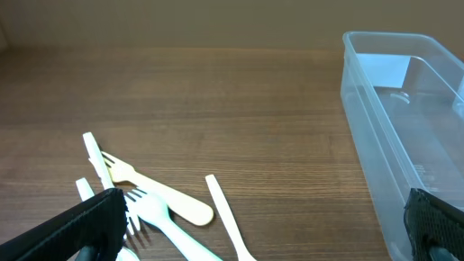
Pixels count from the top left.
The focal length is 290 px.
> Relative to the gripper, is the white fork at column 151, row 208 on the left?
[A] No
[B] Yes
B
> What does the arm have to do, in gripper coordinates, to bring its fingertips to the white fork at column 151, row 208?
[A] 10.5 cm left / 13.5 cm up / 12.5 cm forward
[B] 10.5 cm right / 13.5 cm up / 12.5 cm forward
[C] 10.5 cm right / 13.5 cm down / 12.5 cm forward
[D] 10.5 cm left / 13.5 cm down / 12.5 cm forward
D
